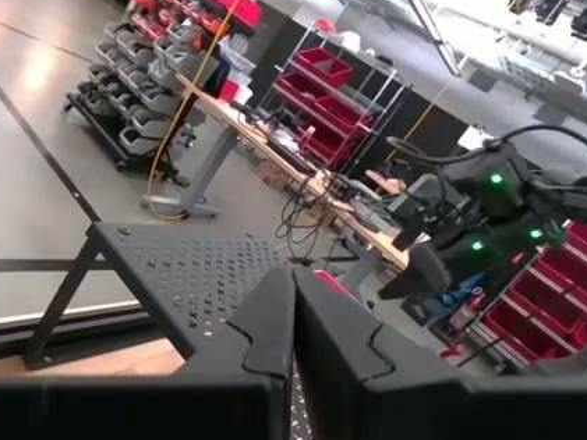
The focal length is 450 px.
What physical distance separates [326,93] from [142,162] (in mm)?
2491

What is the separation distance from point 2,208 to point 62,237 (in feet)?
0.90

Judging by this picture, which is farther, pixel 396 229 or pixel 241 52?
pixel 241 52

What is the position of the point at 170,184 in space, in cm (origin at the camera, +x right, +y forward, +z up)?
(-89.3, 320.7, 25.8)

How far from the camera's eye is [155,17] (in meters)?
2.97

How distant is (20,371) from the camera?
328mm

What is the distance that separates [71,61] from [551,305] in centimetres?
484.4

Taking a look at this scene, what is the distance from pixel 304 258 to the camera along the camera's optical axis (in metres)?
3.45

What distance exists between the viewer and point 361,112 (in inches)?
183.58

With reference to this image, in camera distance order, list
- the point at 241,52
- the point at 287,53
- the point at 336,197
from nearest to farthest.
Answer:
the point at 336,197 < the point at 241,52 < the point at 287,53

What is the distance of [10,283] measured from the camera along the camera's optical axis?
151.1 centimetres

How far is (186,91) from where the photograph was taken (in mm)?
2637

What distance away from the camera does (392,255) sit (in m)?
1.90

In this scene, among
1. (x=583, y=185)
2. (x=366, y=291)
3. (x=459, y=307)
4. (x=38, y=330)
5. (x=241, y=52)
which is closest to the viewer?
(x=38, y=330)

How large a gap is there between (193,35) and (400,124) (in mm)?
2622

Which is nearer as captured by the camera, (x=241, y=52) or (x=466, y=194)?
(x=466, y=194)

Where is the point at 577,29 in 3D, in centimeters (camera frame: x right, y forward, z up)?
(220.1, 367.6, 148.3)

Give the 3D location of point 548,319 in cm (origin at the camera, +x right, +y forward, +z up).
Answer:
(197.4, 369.9, -77.4)

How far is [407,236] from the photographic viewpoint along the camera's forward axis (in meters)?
2.07

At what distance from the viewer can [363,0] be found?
15.915ft

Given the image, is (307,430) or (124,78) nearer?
(307,430)

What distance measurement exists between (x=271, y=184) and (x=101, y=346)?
4.27m

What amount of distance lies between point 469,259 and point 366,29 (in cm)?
480.8
